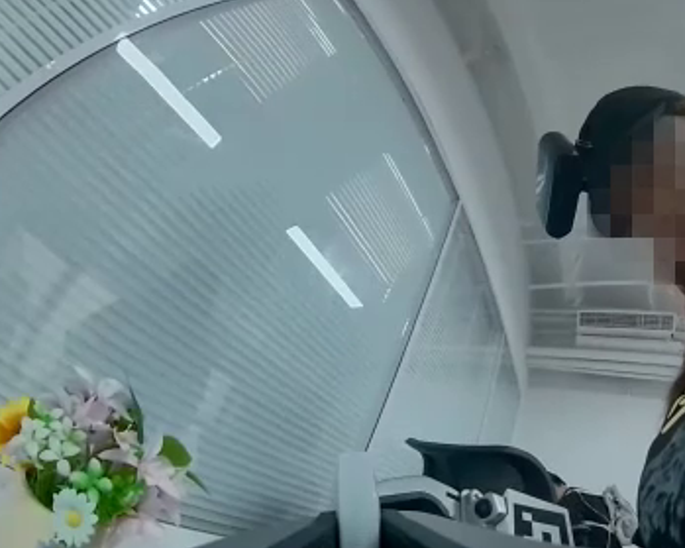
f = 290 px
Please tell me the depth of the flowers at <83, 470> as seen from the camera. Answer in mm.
139 mm

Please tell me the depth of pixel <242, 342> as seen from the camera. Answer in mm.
560 mm

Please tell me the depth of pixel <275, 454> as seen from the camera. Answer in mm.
561 mm

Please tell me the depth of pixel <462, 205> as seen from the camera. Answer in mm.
1353 mm

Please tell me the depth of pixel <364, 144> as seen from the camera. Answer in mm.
901 mm

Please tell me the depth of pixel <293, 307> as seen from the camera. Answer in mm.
657 mm

